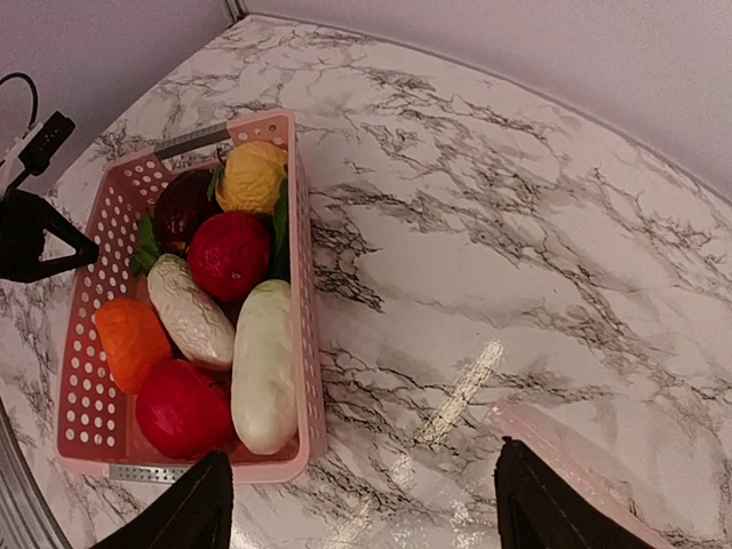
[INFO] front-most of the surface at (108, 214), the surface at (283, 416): the surface at (283, 416)
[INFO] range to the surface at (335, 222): 362mm
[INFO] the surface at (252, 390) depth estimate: 236mm
